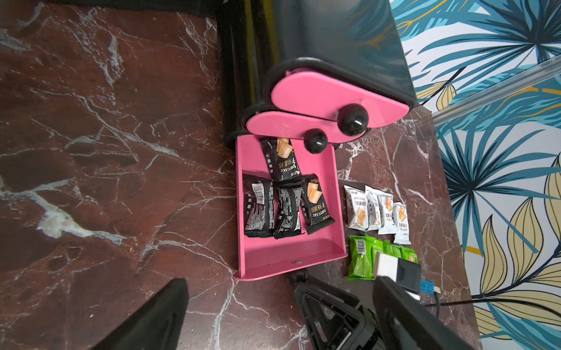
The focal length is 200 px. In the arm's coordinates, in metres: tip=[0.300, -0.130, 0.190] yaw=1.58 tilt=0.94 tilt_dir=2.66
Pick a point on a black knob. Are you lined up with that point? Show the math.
Black knob: pixel (353, 114)
Going straight down, the gripper lands at: (200, 260)
Offset right in the image ≈ 0.093 m
Offset up in the image ≈ 0.130 m
Image right, in the arm's axes = (cos(yaw), sin(yaw)) = (cos(1.58), sin(1.58)) = (-0.009, 1.000)
Image up, in the arm's axes = (-sin(yaw), cos(yaw)) = (-1.000, -0.009)
Move = offset right × image right + offset up × image up = 0.093 × (-0.009, 1.000) + 0.130 × (-1.000, -0.009) = (-0.131, 0.092) m
Target = tip + move = (0.300, -0.130) + (-0.131, 0.092) = (0.169, -0.038) m
Length of the move = √((-0.131)² + 0.092²) = 0.160 m
Lined up (within 0.02 m)? 0.160 ≥ 0.02, so no
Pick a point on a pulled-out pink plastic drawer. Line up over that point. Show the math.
Pulled-out pink plastic drawer: pixel (269, 257)
Going straight down, the gripper lands at: (200, 260)
Offset right in the image ≈ 0.090 m
Offset up in the image ≈ 0.001 m
Image right, in the arm's axes = (cos(yaw), sin(yaw)) = (cos(1.58), sin(1.58)) = (-0.009, 1.000)
Image up, in the arm's axes = (-sin(yaw), cos(yaw)) = (-1.000, -0.009)
Move = offset right × image right + offset up × image up = 0.090 × (-0.009, 1.000) + 0.001 × (-1.000, -0.009) = (-0.002, 0.090) m
Target = tip + move = (0.300, -0.130) + (-0.002, 0.090) = (0.298, -0.040) m
Length of the move = √((-0.002)² + 0.090²) = 0.090 m
Lined up before the move (within 0.02 m)? 0.090 ≥ 0.02, so no
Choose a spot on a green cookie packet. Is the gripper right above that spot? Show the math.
Green cookie packet: pixel (367, 246)
Going straight down, the gripper lands at: (200, 260)
Offset right in the image ≈ 0.275 m
Offset up in the image ≈ 0.013 m
Image right, in the arm's axes = (cos(yaw), sin(yaw)) = (cos(1.58), sin(1.58)) = (-0.009, 1.000)
Image up, in the arm's axes = (-sin(yaw), cos(yaw)) = (-1.000, -0.009)
Move = offset right × image right + offset up × image up = 0.275 × (-0.009, 1.000) + 0.013 × (-1.000, -0.009) = (-0.015, 0.275) m
Target = tip + move = (0.300, -0.130) + (-0.015, 0.275) = (0.285, 0.145) m
Length of the move = √((-0.015)² + 0.275²) = 0.275 m
Lined up (within 0.02 m)? 0.275 ≥ 0.02, so no
